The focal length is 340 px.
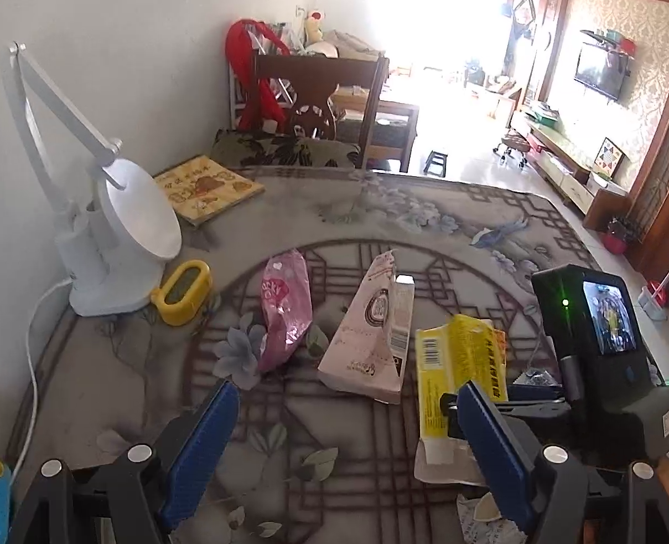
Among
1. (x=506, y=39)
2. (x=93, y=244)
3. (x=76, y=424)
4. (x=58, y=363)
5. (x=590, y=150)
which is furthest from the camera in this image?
(x=506, y=39)

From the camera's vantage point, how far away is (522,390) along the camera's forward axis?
24.8 centimetres

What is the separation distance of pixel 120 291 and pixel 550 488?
17.73 inches

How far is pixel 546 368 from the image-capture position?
13.41 inches

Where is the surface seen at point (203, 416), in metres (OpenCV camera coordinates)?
(-0.039, 0.042, 0.089)

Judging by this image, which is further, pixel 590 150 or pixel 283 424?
pixel 590 150

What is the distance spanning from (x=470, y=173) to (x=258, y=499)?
9.168 ft

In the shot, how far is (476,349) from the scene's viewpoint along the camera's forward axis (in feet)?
0.88

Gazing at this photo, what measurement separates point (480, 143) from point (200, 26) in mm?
3250

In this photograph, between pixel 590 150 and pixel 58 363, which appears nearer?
pixel 58 363

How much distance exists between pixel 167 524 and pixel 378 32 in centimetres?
400.9

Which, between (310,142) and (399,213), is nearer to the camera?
(399,213)

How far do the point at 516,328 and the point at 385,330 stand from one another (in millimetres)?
190

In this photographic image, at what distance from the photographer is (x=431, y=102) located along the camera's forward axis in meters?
4.02

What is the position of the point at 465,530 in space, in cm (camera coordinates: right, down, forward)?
(10.9, 21.7, 21.1)

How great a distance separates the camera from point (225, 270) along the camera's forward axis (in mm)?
432

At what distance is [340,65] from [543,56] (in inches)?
145.76

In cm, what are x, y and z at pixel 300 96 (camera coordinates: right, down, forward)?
(-10.8, -53.6, 94.0)

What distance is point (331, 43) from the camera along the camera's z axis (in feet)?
9.41

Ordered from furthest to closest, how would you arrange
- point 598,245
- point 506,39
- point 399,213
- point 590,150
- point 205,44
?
point 506,39 → point 590,150 → point 598,245 → point 205,44 → point 399,213

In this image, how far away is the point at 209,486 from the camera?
0.769ft

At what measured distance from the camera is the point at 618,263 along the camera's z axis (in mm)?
1844

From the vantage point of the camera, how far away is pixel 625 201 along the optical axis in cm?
191.8
